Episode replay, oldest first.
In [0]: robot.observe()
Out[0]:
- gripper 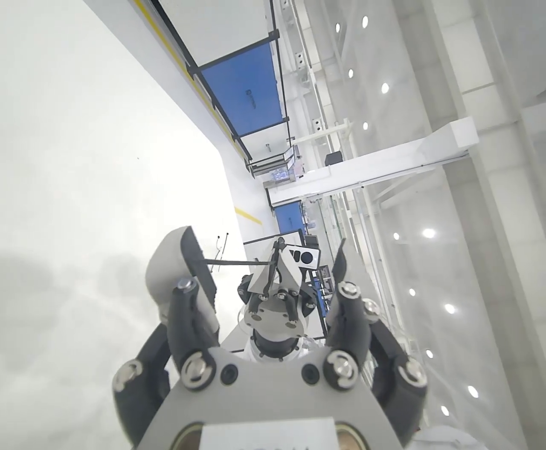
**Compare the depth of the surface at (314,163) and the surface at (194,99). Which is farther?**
The surface at (314,163)

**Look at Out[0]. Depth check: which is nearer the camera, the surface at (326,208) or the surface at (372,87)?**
The surface at (372,87)

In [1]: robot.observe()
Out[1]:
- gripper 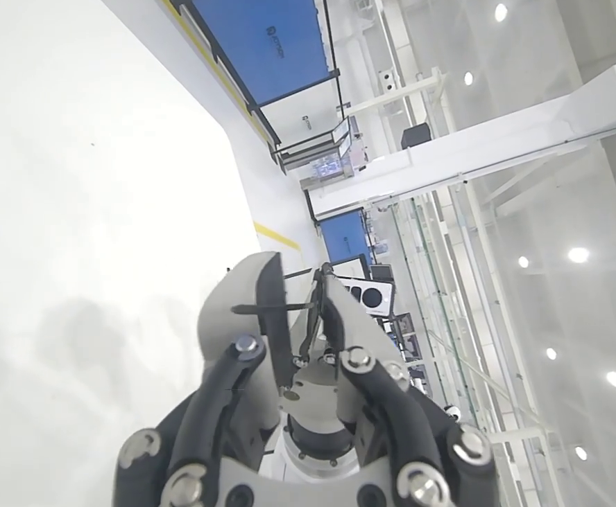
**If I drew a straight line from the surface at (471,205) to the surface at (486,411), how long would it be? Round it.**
About 3.1 meters

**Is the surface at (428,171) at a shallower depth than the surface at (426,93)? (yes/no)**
Yes

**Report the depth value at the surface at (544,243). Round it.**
About 3.3 meters

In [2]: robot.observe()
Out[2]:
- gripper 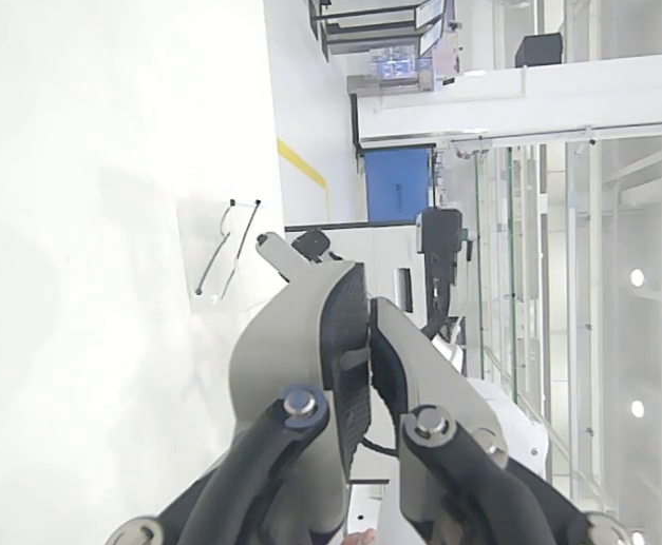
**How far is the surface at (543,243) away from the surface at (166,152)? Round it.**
About 4.7 meters

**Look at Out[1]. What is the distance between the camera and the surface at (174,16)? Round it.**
About 1.8 meters

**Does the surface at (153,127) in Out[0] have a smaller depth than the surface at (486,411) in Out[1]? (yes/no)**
Yes

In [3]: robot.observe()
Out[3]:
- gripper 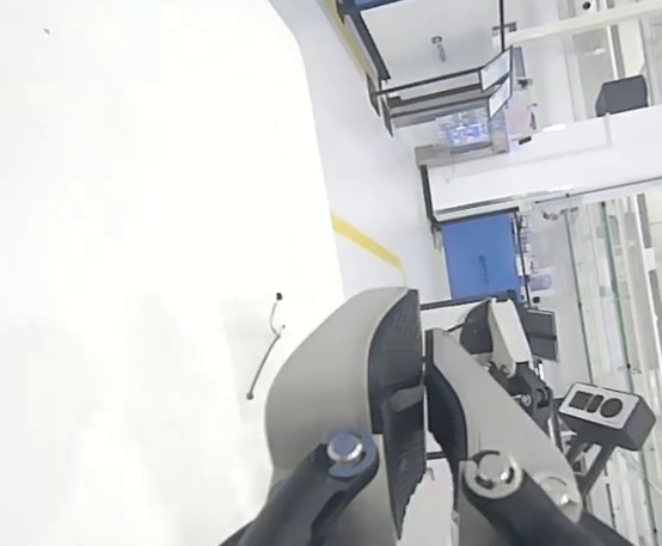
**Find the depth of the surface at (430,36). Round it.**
About 3.3 meters

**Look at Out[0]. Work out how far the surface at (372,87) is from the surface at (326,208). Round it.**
About 2.4 meters

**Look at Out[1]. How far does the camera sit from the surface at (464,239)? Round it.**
About 4.5 meters

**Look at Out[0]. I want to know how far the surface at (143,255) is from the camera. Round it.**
About 0.3 meters

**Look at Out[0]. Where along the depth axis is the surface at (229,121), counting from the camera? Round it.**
About 2.4 meters

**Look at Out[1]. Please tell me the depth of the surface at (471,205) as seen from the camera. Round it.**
About 4.3 meters

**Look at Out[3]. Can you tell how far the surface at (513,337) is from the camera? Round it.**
About 0.3 meters

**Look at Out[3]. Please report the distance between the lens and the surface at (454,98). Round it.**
About 3.3 meters

